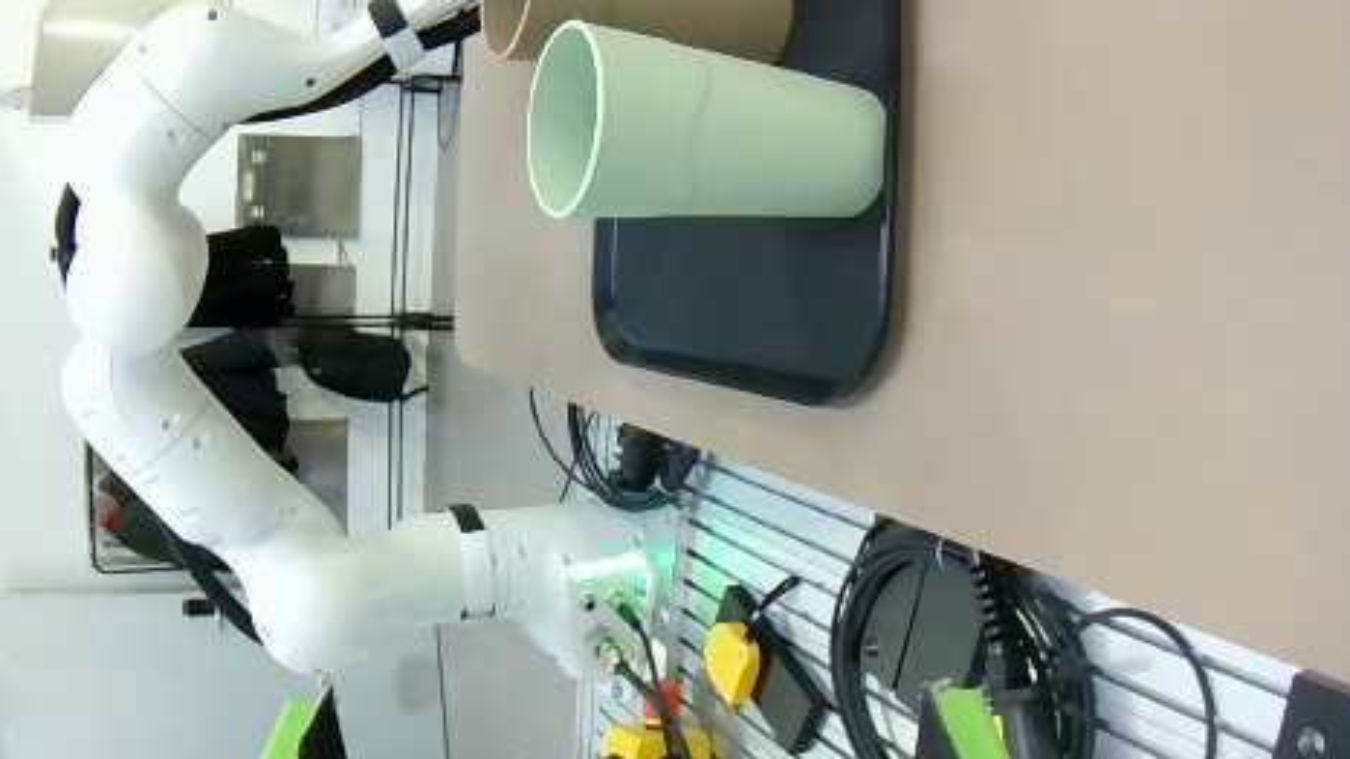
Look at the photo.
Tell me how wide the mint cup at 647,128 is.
73 mm
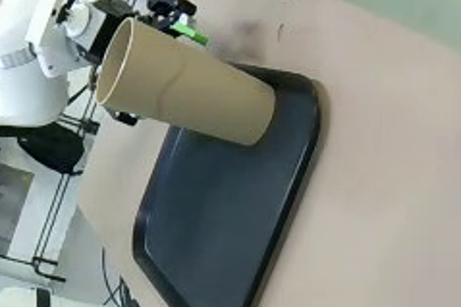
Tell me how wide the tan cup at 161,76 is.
73 mm
